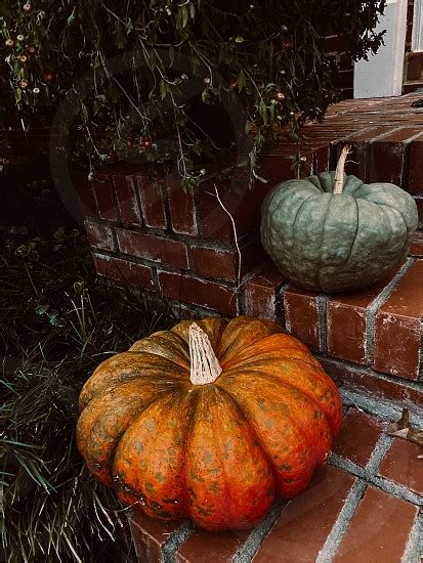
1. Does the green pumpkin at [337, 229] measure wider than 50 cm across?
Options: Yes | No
No
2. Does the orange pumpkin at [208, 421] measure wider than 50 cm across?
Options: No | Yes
No
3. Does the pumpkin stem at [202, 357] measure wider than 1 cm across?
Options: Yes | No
Yes
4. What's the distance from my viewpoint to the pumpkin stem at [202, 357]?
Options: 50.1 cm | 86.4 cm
86.4 cm
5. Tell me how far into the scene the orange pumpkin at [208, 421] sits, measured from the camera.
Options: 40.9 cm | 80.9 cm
80.9 cm
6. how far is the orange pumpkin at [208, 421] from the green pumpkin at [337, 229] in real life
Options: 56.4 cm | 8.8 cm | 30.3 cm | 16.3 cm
30.3 cm
